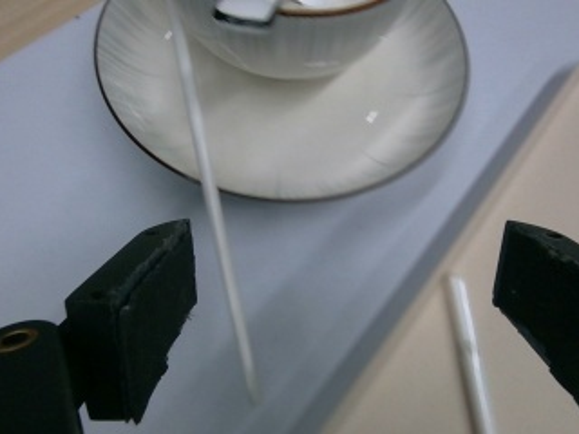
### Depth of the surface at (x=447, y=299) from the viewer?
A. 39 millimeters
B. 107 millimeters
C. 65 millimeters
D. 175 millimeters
D

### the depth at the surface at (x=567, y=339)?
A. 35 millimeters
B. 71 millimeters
B

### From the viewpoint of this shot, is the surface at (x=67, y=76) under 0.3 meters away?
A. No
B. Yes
B

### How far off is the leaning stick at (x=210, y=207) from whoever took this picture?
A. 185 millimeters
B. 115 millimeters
A

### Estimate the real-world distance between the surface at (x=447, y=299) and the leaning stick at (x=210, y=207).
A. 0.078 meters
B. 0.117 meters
B

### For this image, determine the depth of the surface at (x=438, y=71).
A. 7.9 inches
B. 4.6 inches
A

